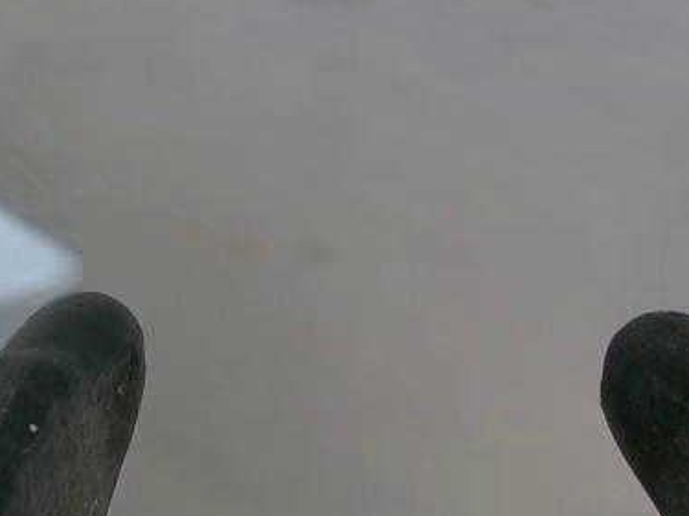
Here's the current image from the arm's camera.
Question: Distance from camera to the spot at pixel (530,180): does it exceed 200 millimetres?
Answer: Yes

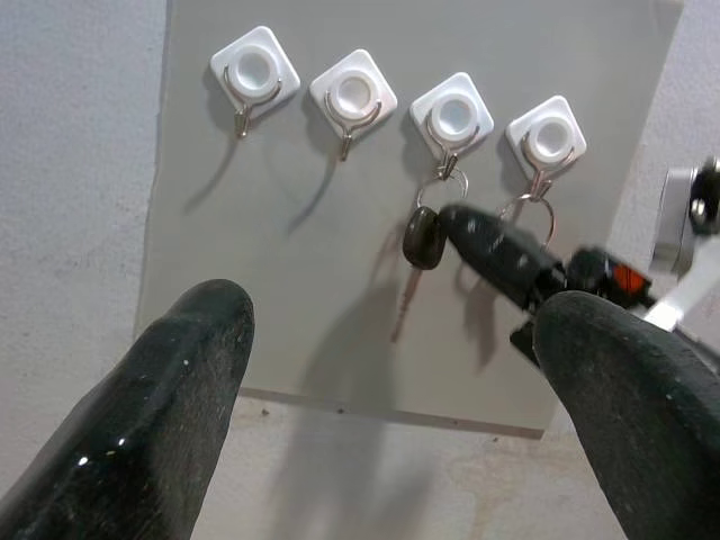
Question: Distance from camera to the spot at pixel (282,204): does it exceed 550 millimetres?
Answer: No

